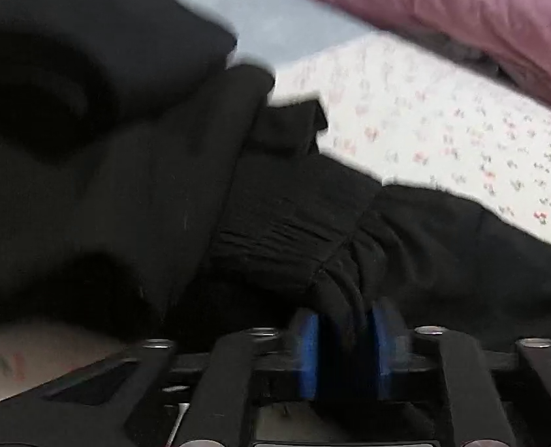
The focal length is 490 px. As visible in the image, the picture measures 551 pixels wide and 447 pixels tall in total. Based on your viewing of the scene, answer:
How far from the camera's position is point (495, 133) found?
459 millimetres

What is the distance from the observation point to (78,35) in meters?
0.22

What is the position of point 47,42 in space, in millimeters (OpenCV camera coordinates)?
(-111, -83, 203)

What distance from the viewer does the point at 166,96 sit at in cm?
25.4

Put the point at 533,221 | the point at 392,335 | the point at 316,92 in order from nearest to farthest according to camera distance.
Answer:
the point at 392,335 < the point at 533,221 < the point at 316,92

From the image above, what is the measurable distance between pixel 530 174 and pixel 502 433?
1.312ft

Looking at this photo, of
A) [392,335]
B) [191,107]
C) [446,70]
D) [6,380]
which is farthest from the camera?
[446,70]

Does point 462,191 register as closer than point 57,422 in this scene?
No

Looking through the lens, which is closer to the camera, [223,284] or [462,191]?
[223,284]

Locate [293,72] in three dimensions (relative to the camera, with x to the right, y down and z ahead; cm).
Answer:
(1.5, -14.4, 45.0)

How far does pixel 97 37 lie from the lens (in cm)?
22.8

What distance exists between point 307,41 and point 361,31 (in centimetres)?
13.0

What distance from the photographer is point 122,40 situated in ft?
0.80

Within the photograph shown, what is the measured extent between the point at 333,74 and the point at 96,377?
43.8cm

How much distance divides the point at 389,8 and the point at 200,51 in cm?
44.7

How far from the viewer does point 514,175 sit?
1.274 ft

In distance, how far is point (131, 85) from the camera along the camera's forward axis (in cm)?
22.4

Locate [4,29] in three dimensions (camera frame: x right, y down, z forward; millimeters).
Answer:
(-137, -91, 200)

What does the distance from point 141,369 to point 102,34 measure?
0.20m

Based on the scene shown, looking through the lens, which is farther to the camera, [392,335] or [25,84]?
[25,84]

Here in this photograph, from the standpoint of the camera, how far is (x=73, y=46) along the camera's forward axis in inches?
8.10

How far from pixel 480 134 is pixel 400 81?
0.12m

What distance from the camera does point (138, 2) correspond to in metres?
0.31
